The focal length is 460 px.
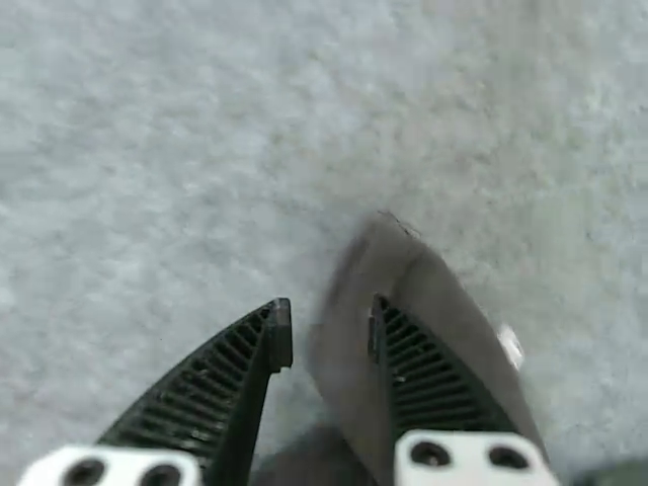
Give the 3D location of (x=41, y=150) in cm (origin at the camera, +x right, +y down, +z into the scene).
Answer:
(-7.9, -2.6, 13.4)

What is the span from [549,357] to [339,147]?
11.8cm

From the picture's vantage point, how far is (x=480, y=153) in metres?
0.16

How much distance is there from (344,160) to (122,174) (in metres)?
0.07

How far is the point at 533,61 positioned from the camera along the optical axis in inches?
6.33

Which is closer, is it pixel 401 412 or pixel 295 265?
pixel 401 412

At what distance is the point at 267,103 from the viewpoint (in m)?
0.14

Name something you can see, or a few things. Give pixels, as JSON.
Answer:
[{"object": "dark shirt", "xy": [406, 269]}]

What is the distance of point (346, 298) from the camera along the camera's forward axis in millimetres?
155

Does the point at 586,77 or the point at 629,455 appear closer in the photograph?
the point at 586,77

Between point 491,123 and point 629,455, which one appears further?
point 629,455

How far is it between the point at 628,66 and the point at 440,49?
0.07m

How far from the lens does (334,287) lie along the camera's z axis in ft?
0.52

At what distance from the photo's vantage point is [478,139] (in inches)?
6.35

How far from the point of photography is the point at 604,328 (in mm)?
186

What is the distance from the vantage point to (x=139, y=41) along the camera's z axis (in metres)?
0.14

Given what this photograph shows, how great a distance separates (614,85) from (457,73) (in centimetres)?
6.3

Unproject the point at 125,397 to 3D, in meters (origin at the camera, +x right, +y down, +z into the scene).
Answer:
(-0.061, 0.052, 0.151)
